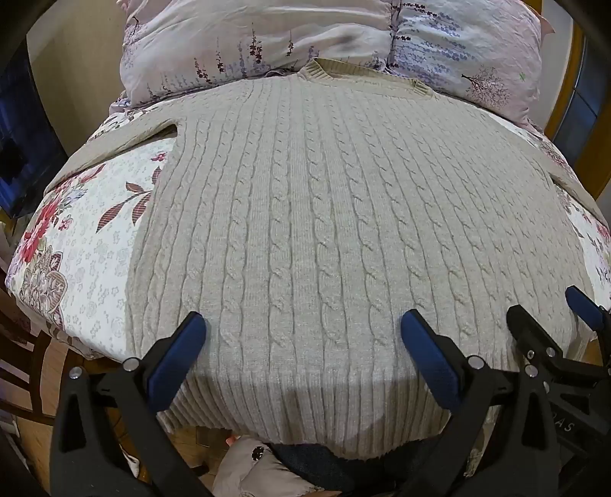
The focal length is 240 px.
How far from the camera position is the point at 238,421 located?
0.092 meters

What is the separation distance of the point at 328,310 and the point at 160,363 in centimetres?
8.0

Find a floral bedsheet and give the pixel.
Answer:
(84, 245)

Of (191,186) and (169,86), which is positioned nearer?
(191,186)

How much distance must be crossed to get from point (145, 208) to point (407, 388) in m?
0.220

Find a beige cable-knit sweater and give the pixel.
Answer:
(325, 214)

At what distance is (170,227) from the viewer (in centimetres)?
14.2

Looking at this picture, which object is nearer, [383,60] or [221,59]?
[221,59]

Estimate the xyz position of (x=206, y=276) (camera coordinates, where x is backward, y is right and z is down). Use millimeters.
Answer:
(-122, -55, 15)

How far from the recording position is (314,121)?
216mm

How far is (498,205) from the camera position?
15.3 cm

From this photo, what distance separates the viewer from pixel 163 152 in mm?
207

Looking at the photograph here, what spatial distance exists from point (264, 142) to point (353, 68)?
26.4 cm

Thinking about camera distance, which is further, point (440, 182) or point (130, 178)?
point (130, 178)

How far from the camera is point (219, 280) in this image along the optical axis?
0.121 metres

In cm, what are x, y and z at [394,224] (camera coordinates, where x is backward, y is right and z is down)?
(-14.0, 5.7, -1.6)

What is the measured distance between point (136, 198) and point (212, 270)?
12.5 centimetres

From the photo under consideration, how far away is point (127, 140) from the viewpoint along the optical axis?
0.712ft

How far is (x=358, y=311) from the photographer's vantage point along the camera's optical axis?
0.367 feet
